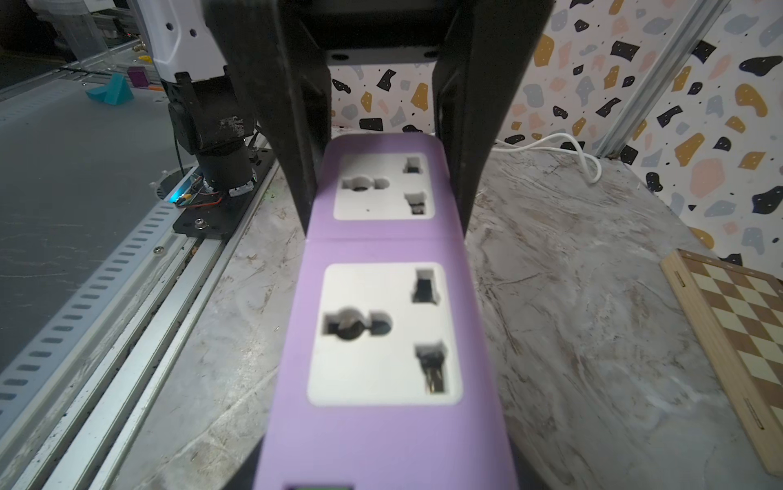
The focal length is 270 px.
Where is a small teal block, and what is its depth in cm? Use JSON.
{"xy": [115, 94], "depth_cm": 53.5}
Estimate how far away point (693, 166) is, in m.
0.500
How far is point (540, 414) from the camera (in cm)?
25.0
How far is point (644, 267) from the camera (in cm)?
39.4
